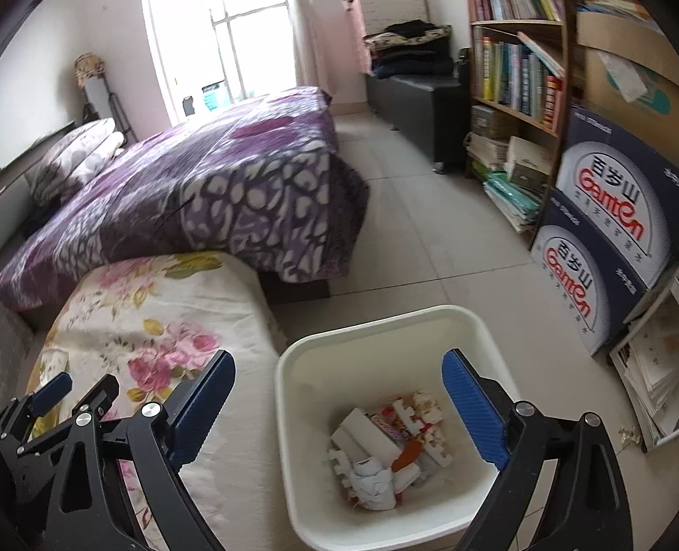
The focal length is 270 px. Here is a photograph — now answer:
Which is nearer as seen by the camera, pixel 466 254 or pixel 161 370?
pixel 161 370

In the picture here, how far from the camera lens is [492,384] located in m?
0.080

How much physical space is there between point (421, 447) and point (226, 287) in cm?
38.5

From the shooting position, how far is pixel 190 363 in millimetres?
274

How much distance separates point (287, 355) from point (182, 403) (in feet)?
0.657

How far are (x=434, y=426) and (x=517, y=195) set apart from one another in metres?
0.663

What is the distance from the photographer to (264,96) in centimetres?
135.1

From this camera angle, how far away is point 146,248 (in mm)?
463

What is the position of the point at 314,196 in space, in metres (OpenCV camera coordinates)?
(-0.041, -0.133, 0.444)

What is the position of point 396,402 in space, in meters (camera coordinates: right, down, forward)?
(0.093, 0.206, 0.405)

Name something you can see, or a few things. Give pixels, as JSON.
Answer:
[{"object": "bookshelf", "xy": [517, 71]}]

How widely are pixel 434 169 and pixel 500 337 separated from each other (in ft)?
2.705

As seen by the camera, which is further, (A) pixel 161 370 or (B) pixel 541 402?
(B) pixel 541 402

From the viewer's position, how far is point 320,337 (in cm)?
28.0

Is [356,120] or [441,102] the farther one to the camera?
[356,120]

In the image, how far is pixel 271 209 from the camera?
43.3cm

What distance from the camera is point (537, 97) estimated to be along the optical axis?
1.579ft

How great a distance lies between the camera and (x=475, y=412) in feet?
0.256
